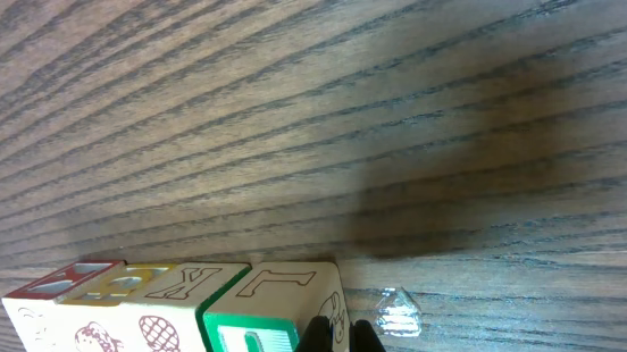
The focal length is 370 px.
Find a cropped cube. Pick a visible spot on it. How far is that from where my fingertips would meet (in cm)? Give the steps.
Where the fingertips would meet: pixel (350, 338), depth ≈ 9.5 cm
Cropped cube: pixel (259, 316), depth ≈ 9.5 cm
Ahead = object depth − fingertip depth = 9.5 − 9.5 = 0.0 cm
Right of the fingertips ≈ -2.4 cm
Down from the fingertips ≈ -0.5 cm
Total distance = √(ahead² + right² + down²) = √(0.0² + (-2.4)² + (-0.5)²) = 2.5 cm
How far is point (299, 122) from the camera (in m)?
0.11
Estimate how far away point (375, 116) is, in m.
0.10
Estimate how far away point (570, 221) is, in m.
0.09
